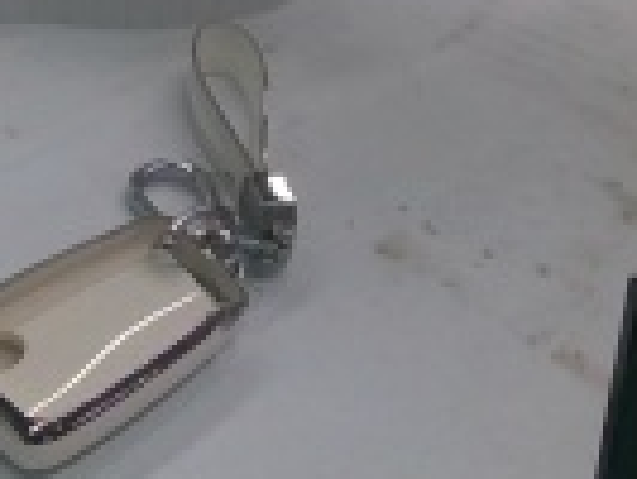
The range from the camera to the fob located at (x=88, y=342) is 0.215 m.
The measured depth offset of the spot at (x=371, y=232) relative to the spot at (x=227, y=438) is 0.063 m.
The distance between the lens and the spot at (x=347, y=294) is 0.260 m.
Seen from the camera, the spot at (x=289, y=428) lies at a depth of 0.224 m.
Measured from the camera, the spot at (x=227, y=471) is 0.212 m away.
